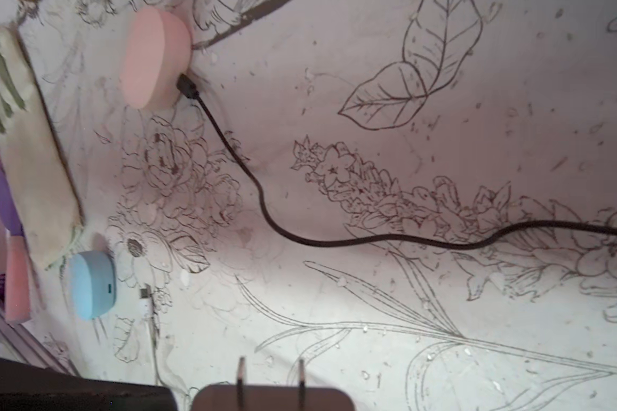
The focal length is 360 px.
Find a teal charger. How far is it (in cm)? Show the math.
Pixel: (93, 271)
Edge pixels: (90, 251), (96, 316)
Size in the image = √((96 − 90)² + (316 − 251)²) = 65 px
Real size ≈ 5.5 cm
Depth = focal length × real size ÷ size in the image = 360 × 5.5 ÷ 65 = 30.5 cm
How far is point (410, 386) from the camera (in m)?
0.173
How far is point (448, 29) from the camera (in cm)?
14.3
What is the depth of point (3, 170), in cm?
45.1
